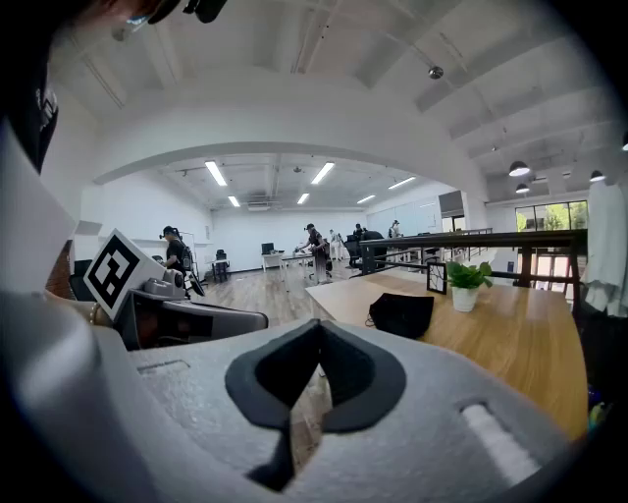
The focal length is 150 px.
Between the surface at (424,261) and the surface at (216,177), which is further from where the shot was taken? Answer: The surface at (216,177).
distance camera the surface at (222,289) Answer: 12.3 feet.
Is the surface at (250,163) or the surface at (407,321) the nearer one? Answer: The surface at (407,321).
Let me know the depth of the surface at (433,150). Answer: 7.5 feet.
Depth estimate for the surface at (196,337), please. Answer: 0.3 feet.
